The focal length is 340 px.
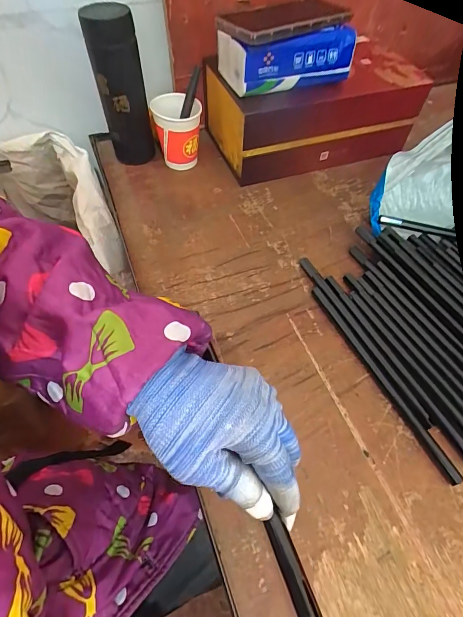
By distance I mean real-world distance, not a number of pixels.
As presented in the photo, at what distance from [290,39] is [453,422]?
1.530 ft

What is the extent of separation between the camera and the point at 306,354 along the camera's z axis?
36.9 centimetres

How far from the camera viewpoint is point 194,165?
54.6cm

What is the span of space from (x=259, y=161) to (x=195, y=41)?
0.24m

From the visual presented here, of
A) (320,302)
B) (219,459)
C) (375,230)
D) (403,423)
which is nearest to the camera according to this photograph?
(219,459)

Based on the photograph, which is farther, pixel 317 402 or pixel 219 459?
pixel 317 402

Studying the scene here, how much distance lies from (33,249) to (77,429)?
1.576ft

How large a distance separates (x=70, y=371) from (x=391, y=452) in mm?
287

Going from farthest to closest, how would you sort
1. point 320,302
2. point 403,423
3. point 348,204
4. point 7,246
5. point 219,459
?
point 348,204 > point 320,302 > point 403,423 > point 7,246 > point 219,459

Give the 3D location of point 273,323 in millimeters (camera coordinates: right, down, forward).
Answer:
(48, 17, 389)

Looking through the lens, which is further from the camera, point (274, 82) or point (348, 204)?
point (348, 204)

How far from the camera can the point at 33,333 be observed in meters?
0.21

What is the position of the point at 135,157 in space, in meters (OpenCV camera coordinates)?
(-0.158, -0.248, 0.557)

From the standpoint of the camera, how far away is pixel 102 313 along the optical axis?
204mm

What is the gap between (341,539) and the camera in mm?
277

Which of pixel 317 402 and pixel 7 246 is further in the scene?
pixel 317 402

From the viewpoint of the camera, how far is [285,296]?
41.1cm

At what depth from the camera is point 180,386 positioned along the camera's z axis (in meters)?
0.20

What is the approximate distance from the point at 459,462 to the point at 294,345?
0.605 ft

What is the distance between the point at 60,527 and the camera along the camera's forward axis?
0.31 meters

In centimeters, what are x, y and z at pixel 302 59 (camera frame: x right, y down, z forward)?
(9.2, -31.9, 43.4)

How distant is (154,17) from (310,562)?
75.2 cm

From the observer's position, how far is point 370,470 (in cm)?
30.6
